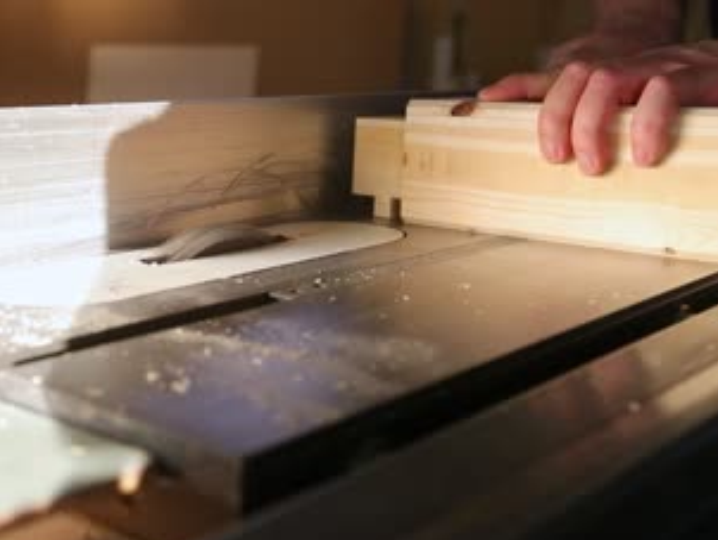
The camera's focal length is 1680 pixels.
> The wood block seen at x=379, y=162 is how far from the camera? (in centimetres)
Somewhere near 95 centimetres.
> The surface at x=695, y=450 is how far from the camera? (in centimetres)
Somewhere near 62 centimetres.
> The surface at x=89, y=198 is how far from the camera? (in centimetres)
Somewhere near 84 centimetres.
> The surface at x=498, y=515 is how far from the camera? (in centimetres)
Somewhere near 57 centimetres.
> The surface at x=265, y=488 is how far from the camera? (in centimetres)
Somewhere near 59 centimetres.
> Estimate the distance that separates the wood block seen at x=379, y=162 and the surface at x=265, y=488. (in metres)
approx 0.39 metres
